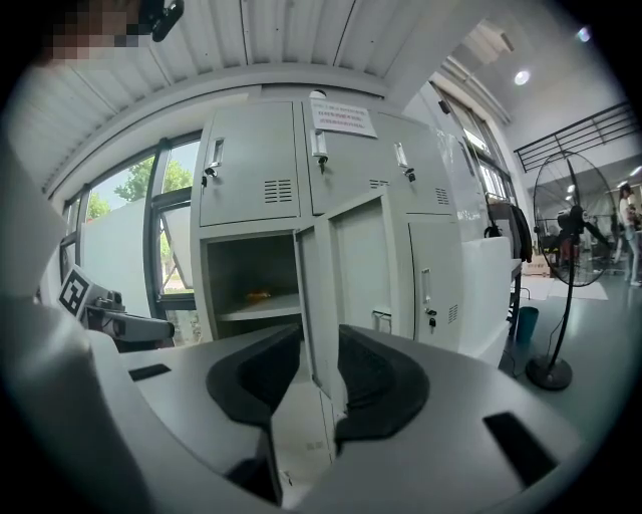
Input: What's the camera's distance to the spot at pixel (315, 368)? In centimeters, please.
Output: 35.2 centimeters.
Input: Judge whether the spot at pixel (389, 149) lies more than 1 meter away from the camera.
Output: No.
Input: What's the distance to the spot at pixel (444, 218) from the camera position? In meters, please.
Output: 0.459 meters.
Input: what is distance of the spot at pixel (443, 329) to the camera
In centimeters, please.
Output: 42.8 centimeters.
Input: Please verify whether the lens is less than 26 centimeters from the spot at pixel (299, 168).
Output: No.
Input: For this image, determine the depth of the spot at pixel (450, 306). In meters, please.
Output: 0.439 meters.
